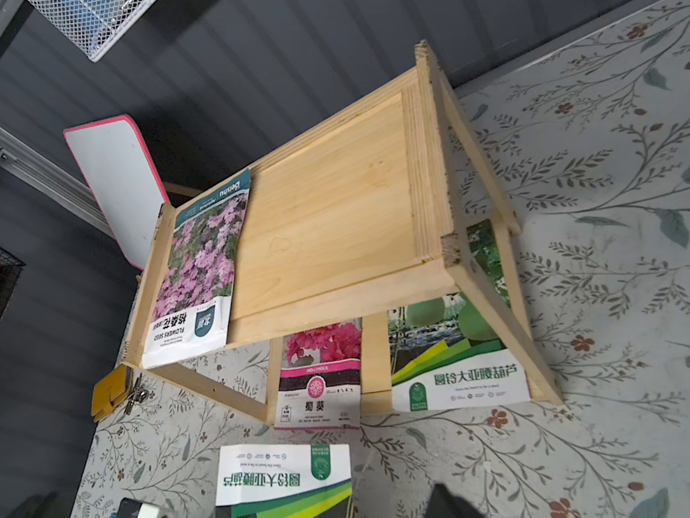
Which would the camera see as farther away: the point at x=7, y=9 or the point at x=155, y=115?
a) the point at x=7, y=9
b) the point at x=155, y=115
b)
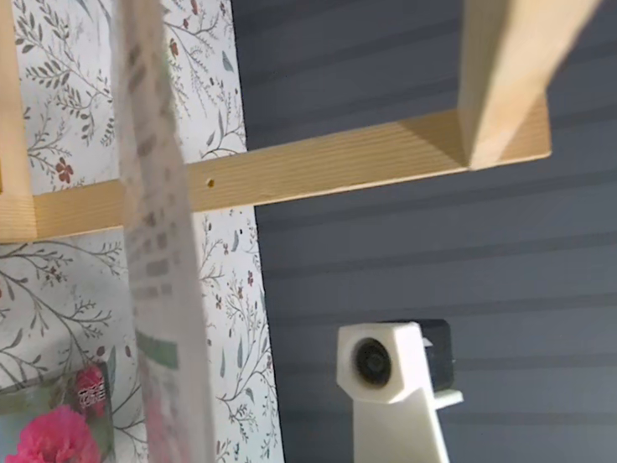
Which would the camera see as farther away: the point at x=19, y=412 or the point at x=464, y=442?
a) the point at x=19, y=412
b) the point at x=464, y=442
b)
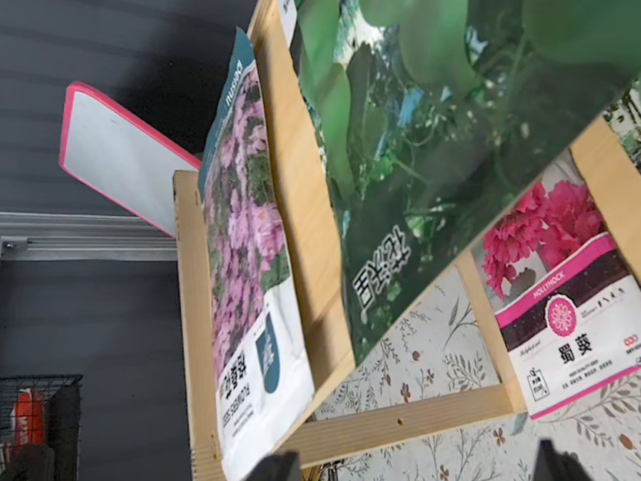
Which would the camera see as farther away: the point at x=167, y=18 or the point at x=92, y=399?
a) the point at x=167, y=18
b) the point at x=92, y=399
b)
